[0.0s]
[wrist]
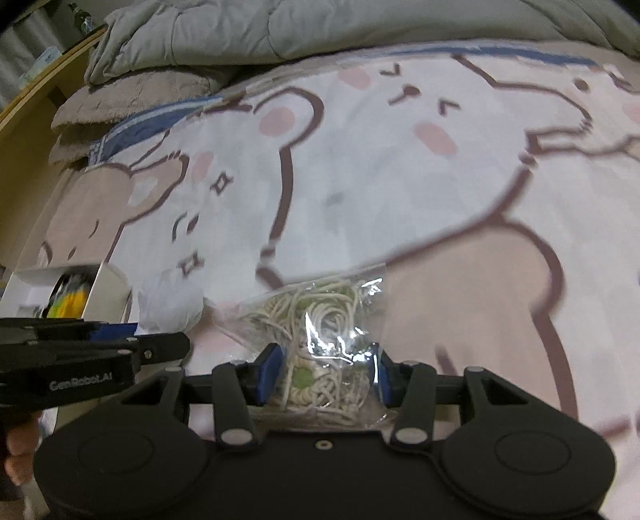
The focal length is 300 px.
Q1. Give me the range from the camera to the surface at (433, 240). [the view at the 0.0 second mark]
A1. Roughly 186 mm from the viewpoint.

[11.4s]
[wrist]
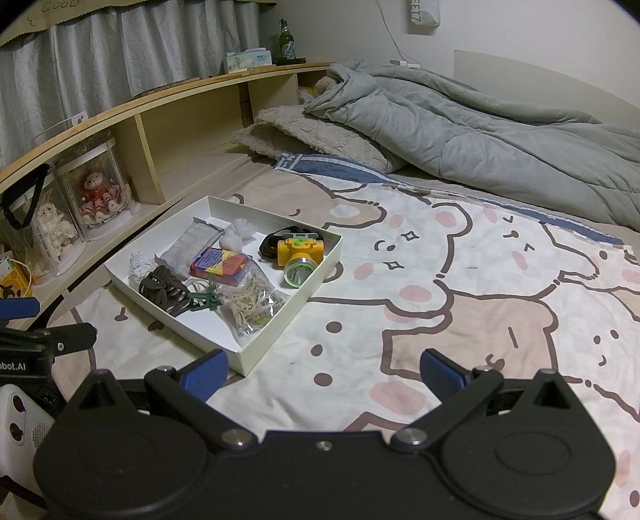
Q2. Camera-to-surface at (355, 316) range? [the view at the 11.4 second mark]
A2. The depth is 402 mm.

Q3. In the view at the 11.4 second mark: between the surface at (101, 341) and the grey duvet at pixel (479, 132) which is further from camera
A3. The grey duvet at pixel (479, 132) is further away.

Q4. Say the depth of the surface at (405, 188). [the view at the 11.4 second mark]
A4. 640 mm from the camera.

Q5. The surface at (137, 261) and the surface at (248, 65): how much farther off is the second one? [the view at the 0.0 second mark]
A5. That's about 225 mm.

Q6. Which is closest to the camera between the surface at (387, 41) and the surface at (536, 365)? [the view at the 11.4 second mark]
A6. The surface at (536, 365).

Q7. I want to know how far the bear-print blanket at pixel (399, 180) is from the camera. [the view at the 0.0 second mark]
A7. It's about 217 mm away.

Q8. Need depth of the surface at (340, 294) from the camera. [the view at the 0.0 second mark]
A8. It's 144 mm away.

